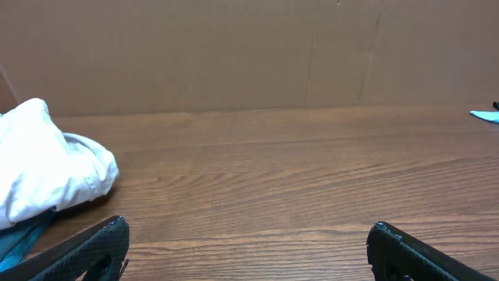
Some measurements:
the blue cloth at x=19, y=236 offset from the fingertips along pointing direction:
12.5 cm
the blue cloth at x=19, y=236 lateral position vs fingertips:
left 24.7 cm
